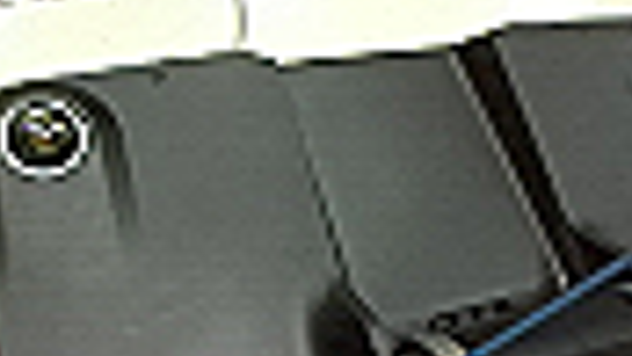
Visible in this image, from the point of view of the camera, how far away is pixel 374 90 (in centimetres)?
56.1

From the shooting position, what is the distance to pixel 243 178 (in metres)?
0.463

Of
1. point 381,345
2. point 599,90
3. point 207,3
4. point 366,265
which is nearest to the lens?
point 381,345

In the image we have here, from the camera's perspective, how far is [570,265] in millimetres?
508

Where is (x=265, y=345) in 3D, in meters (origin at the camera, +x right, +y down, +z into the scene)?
(-0.033, 0.108, 0.420)

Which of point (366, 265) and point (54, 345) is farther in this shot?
point (366, 265)

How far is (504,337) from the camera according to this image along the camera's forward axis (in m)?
0.330

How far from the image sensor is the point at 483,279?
19.53 inches

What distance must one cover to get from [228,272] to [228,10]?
0.492m

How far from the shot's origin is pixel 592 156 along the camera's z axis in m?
0.542

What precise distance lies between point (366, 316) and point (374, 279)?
72mm

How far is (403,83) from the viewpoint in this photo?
57.1 cm

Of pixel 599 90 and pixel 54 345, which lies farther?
pixel 599 90

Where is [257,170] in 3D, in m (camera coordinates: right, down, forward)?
(-0.041, -0.005, 0.467)

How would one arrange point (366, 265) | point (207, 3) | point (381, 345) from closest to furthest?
point (381, 345) → point (366, 265) → point (207, 3)

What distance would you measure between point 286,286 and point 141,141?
14.1 cm

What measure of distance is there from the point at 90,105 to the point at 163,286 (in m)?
0.135

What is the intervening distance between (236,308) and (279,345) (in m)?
0.037

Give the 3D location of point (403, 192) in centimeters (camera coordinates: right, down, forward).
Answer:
(6.9, 1.2, 51.9)

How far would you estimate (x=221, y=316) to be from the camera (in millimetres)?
423

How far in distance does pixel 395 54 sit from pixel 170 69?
20.3 centimetres

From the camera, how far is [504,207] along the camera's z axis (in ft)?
1.748
